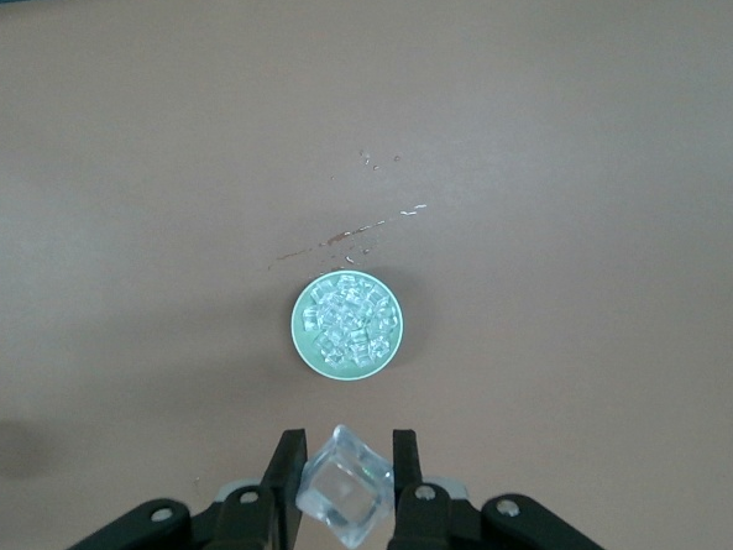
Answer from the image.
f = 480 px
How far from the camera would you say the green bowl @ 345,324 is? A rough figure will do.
59 cm
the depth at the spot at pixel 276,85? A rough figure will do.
60 cm
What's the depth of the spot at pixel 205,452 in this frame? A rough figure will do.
65 cm
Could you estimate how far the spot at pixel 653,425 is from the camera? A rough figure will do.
63 cm
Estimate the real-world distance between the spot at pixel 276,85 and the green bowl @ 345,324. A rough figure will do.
31 cm
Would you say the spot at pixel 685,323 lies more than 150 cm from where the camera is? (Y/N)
N
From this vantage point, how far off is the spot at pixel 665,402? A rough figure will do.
63 cm
